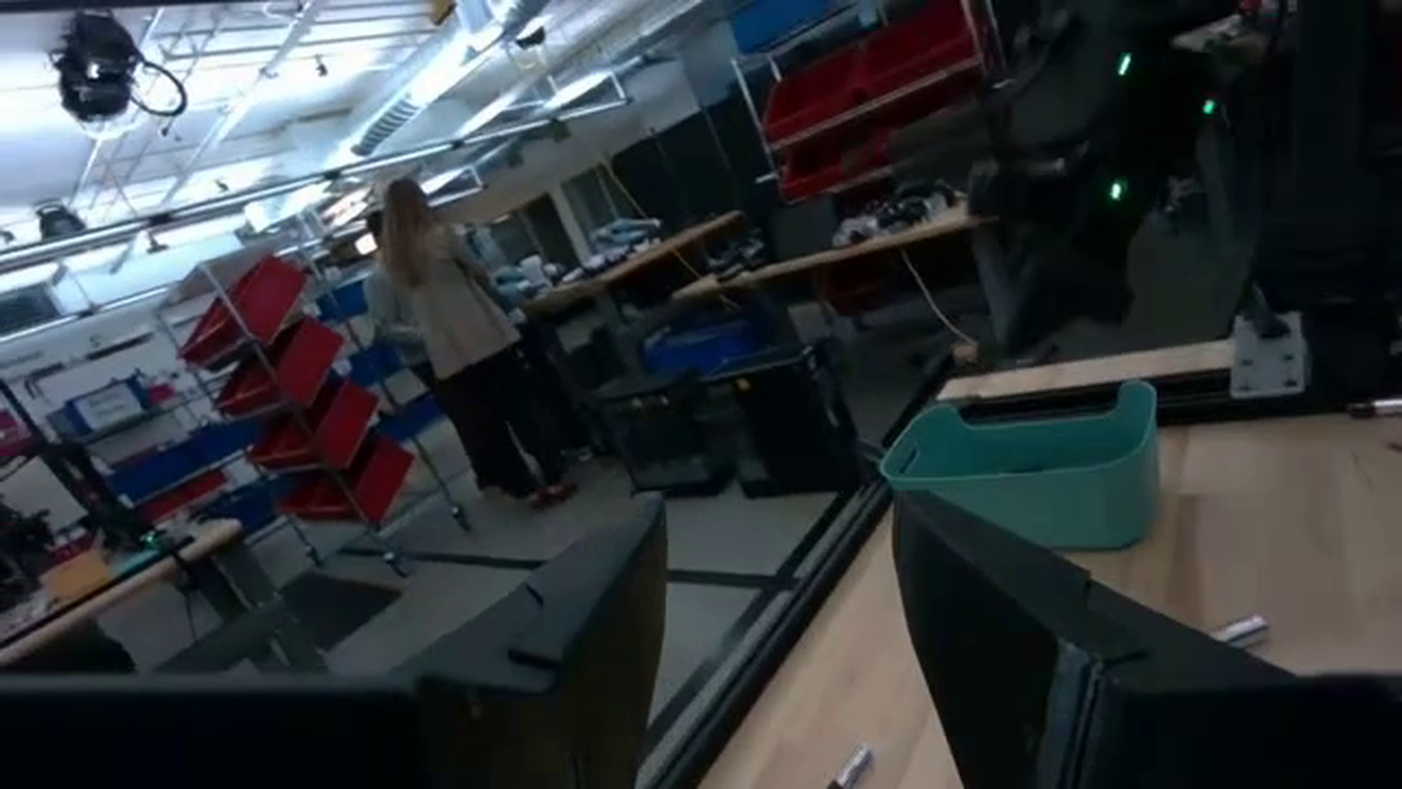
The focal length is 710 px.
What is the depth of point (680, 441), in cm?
304.7
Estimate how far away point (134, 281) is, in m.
4.570
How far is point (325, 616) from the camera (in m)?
3.446
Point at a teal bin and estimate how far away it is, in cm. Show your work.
Pixel: (1054, 478)
Edge pixels: (884, 475), (1157, 464)
Size in the image = √((1157 − 884)² + (475 − 464)²) = 273 px
Real size ≈ 20.6 cm
Distance = focal length × real size / size in the image = 710 × 20.6 / 273 = 53.6 cm
